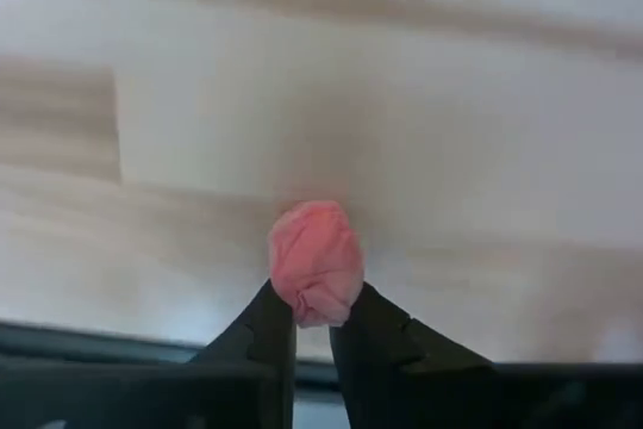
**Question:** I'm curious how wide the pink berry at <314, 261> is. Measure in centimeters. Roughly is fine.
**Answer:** 2 cm

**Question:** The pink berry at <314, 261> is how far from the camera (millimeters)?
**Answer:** 84 mm

